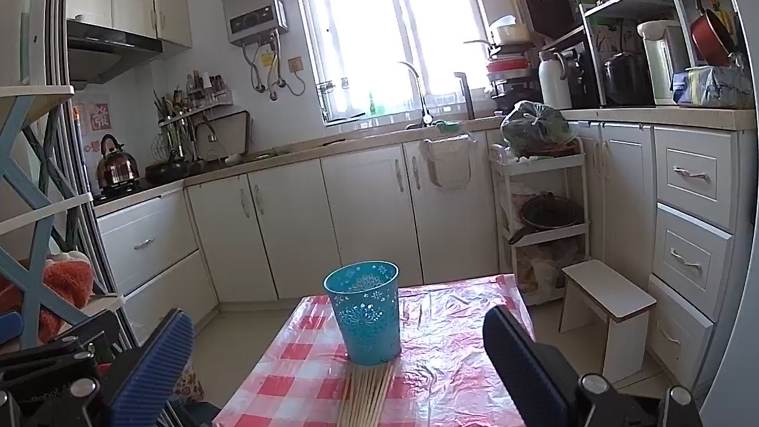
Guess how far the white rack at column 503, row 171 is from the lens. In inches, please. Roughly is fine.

48 in

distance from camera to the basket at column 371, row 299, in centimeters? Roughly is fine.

56 cm

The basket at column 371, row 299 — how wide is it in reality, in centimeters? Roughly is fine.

11 cm

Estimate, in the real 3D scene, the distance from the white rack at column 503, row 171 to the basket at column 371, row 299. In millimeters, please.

907 mm

